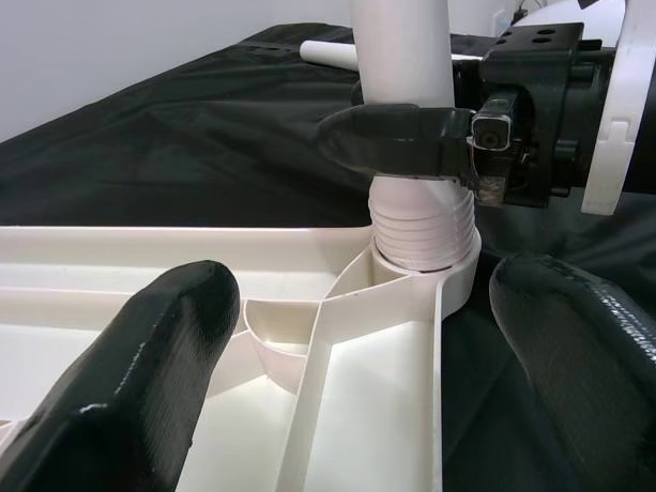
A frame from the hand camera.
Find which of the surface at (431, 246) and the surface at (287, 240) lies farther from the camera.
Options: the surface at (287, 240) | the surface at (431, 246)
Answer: the surface at (287, 240)
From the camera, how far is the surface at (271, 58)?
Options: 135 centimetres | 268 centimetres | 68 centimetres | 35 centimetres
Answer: 68 centimetres
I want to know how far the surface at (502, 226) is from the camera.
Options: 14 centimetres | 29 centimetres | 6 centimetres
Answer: 29 centimetres
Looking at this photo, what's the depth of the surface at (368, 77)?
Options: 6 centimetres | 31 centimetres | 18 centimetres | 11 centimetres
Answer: 18 centimetres
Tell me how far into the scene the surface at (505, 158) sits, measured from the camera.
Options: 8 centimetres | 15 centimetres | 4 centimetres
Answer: 15 centimetres
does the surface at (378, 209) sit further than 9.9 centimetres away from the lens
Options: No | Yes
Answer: Yes
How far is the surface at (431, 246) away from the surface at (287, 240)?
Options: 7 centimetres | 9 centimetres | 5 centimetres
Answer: 9 centimetres
